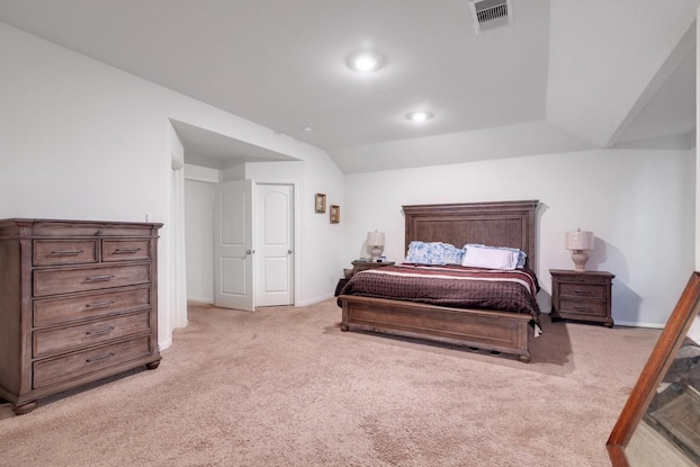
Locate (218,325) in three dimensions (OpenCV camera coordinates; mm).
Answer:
(-1592, 1121, 3882)

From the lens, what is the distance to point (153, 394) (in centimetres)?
222

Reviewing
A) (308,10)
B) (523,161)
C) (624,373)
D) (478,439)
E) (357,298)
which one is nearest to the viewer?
(478,439)

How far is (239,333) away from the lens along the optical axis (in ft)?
11.7

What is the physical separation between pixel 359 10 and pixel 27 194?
2594 mm

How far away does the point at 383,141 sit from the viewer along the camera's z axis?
4.87 m

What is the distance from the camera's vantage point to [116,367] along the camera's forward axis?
2.38 metres

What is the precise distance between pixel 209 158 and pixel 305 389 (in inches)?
151

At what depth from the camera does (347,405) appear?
6.76 ft

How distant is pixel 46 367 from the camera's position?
2.05 metres

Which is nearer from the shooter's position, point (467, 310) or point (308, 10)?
point (308, 10)

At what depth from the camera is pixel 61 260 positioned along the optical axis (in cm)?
213

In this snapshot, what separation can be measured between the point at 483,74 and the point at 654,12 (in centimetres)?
114

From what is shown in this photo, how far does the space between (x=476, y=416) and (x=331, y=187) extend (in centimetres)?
429

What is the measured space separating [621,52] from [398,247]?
12.3 ft

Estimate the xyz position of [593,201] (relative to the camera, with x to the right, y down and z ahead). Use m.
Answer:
(3.20, -0.41, 4.19)

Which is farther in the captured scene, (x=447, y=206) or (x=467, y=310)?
(x=447, y=206)

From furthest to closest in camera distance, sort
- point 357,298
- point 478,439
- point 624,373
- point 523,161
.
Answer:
point 523,161, point 357,298, point 624,373, point 478,439

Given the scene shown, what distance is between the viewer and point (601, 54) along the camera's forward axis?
7.58 feet

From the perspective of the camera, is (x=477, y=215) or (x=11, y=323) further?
(x=477, y=215)

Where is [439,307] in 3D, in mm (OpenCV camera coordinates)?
(868, 722, 3100)

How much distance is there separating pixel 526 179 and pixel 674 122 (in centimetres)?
159

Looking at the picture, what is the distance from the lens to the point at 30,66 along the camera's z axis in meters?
2.28
